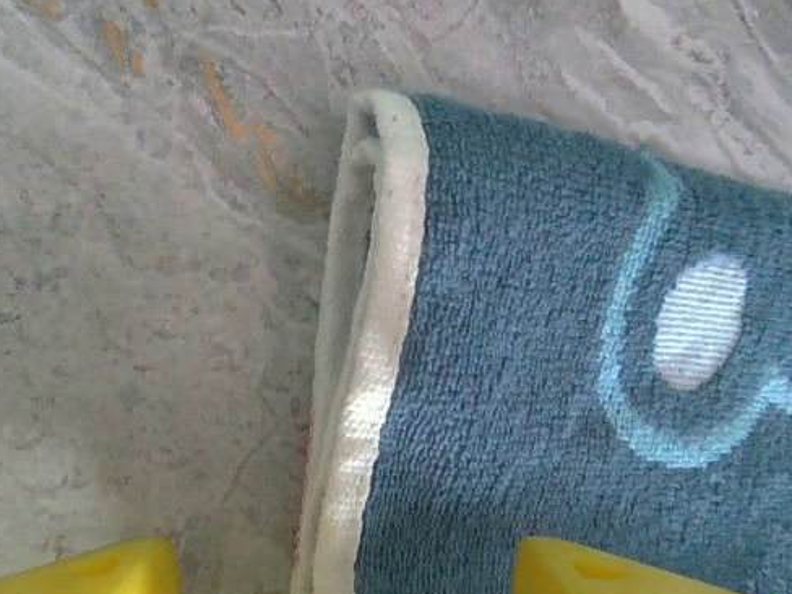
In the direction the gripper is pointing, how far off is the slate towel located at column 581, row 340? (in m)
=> Close to 0.031 metres.
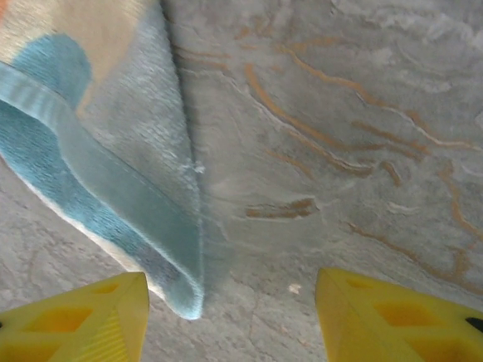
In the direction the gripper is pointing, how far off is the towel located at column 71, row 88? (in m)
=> Close to 0.055 metres.
